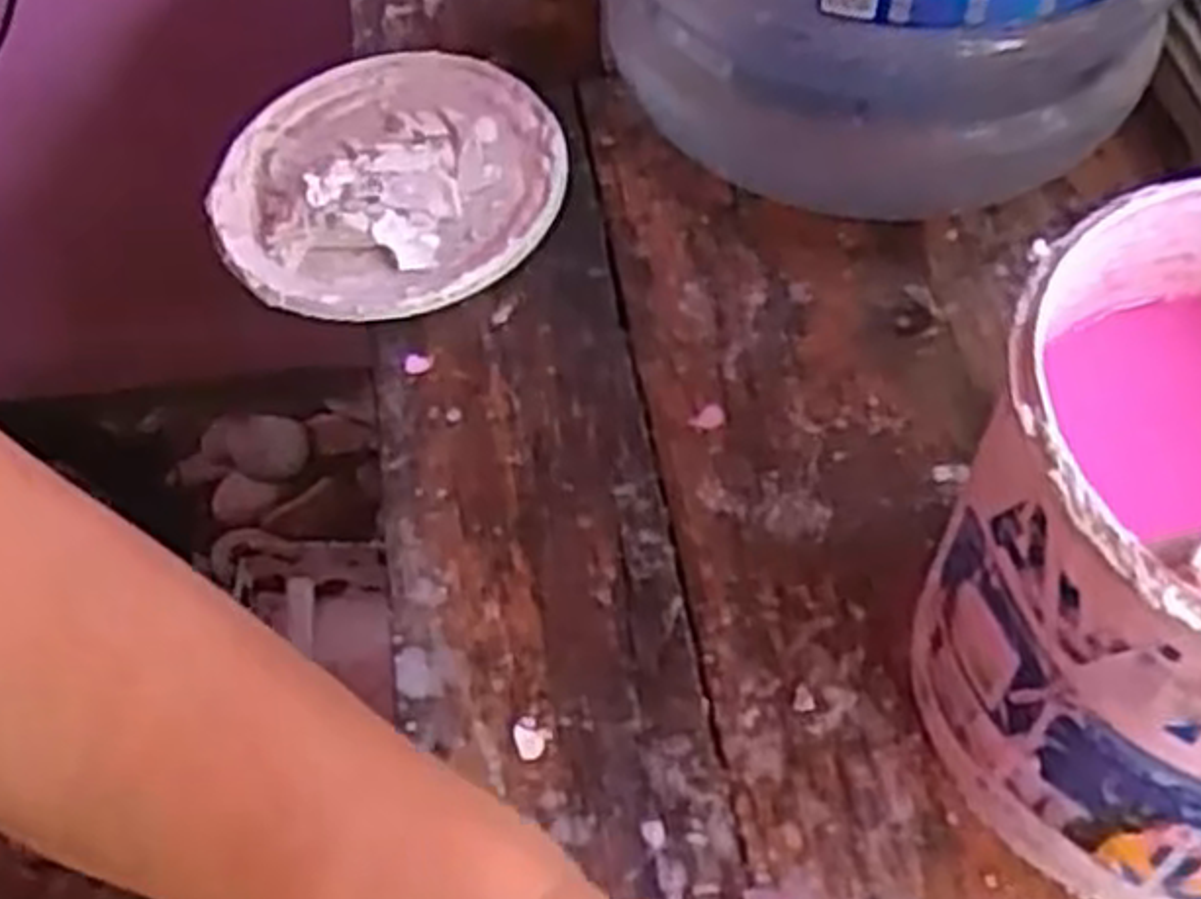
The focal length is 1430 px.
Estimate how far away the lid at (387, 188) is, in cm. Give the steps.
Endpoints: (210, 185), (568, 185)
Actual size ~ 18.1 cm
Apparent size = 568 - 210 = 358 px
Depth = focal length * actual size / apparent size = 1430 * 18.1 / 358 = 72.3 cm
